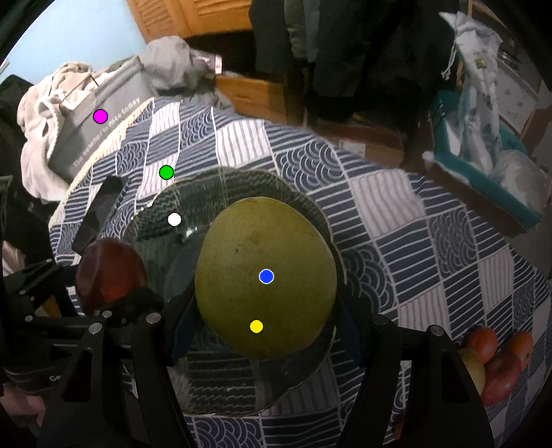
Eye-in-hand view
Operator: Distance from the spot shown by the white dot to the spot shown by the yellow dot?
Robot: 22.7 cm
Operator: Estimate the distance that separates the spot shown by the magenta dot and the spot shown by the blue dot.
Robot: 53.5 cm
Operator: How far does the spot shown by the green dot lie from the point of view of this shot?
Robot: 29.4 cm
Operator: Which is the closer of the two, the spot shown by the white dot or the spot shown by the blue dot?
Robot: the spot shown by the blue dot
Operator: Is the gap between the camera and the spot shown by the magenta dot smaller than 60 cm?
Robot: yes
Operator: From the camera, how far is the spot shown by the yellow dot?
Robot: 7.5 cm
